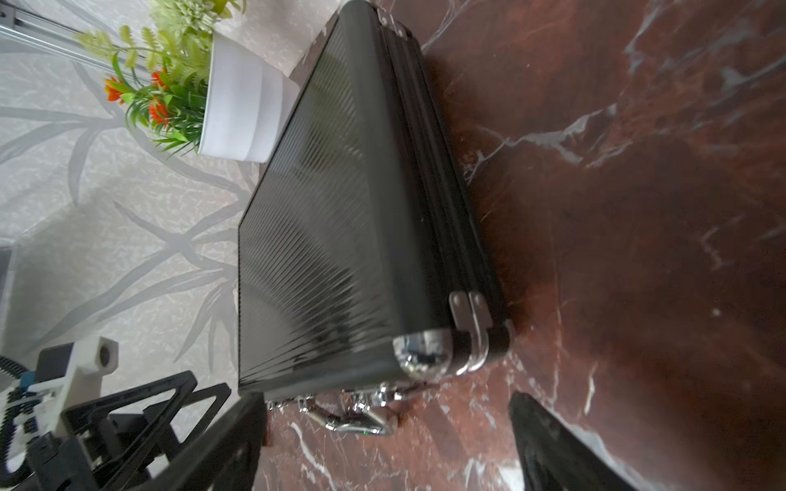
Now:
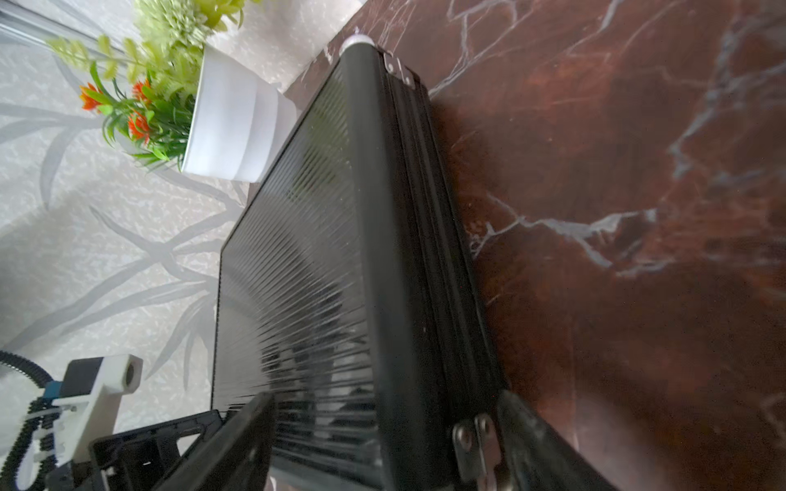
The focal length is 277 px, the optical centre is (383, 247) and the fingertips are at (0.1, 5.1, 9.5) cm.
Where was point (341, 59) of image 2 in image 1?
[339, 20]
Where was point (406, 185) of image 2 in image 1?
[404, 122]
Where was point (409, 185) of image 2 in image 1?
[406, 120]
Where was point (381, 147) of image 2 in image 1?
[378, 86]
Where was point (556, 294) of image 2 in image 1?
[538, 196]
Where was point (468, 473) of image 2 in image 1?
[462, 325]
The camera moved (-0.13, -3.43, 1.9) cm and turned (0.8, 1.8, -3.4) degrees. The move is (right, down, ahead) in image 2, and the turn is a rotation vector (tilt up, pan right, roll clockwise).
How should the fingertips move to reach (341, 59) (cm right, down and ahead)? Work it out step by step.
Match in image 1: (339, 20)
Lens distortion: small, but non-square pixels can throw off triangulation
Depth by eye ≈ 14.9 cm
Right of the camera ≈ -2.3 cm
Down from the camera ≈ -9.4 cm
From the fingertips = (right, down, depth) - fingertips = (-2.3, -9.4, 14.9) - (0.1, 5.1, 9.5) = (-2.4, -14.5, 5.4) cm
Between the fingers? no
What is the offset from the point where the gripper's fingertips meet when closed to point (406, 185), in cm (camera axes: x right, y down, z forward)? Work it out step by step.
Match in image 1: (404, 122)
Lens distortion: small, but non-square pixels can throw off triangulation
Depth by eye ≈ 11.9 cm
Right of the camera ≈ 1.0 cm
Down from the camera ≈ -2.5 cm
From the fingertips = (right, down, depth) - fingertips = (1.0, -2.5, 11.9) - (0.1, 5.1, 9.5) = (0.9, -7.6, 2.4) cm
Between the fingers? no
